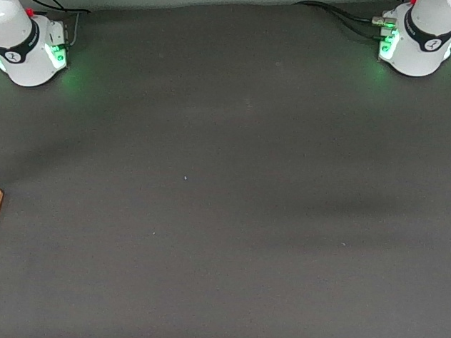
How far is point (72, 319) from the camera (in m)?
1.042
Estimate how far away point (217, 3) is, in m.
1.329
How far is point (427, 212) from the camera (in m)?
1.093
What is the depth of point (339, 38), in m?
1.279
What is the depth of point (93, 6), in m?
1.363
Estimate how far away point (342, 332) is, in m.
1.007
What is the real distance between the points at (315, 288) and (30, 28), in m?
0.929
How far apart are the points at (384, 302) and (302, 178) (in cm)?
34.4
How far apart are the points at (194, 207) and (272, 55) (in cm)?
48.0
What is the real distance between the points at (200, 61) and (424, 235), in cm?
72.2
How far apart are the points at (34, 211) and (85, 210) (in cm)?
12.7
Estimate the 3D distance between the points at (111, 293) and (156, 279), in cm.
10.6
